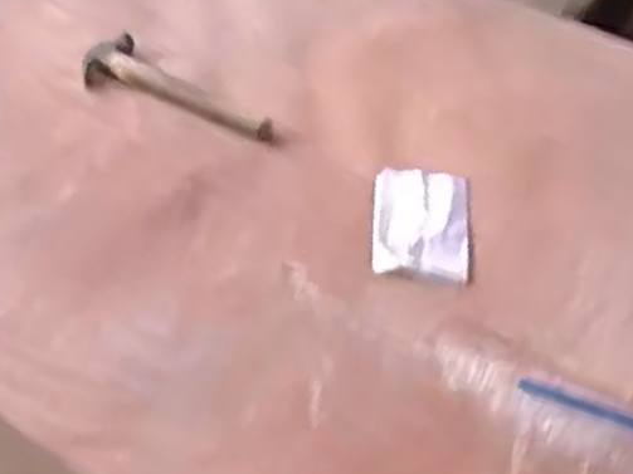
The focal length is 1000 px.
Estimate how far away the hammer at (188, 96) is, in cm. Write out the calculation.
Edges: (81, 63), (272, 121)
Physical size parallel to the image plane: about 23.8 cm
Apparent size = sqrt((272 - 81)^2 + (121 - 63)^2) = 200 px
Depth = focal length * physical size / apparent size = 1000 * 23.8 / 200 = 119.0 cm
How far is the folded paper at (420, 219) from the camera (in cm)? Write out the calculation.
Edges: (419, 168), (419, 277)
Physical size parallel to the image plane: about 11.5 cm
Apparent size = 277 - 168 = 109 px
Depth = focal length * physical size / apparent size = 1000 * 11.5 / 109 = 105.5 cm
